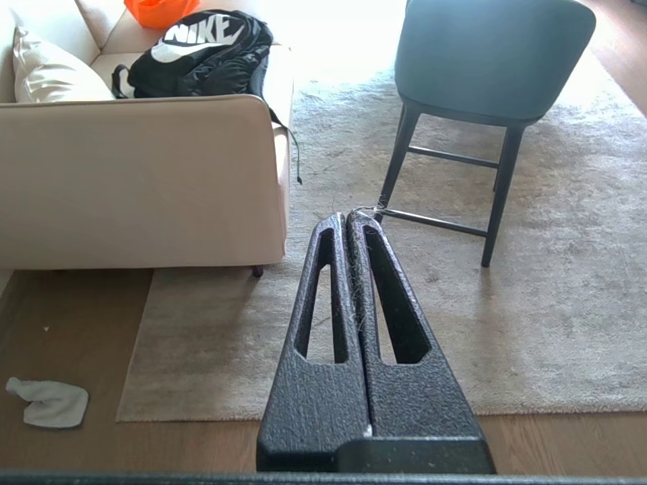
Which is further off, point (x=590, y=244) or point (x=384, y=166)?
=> point (x=384, y=166)
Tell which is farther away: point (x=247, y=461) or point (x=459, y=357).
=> point (x=459, y=357)
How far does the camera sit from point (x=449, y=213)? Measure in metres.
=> 1.55 meters
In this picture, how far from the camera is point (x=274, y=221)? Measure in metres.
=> 1.10 meters
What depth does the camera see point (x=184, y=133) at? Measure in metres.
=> 0.88 meters
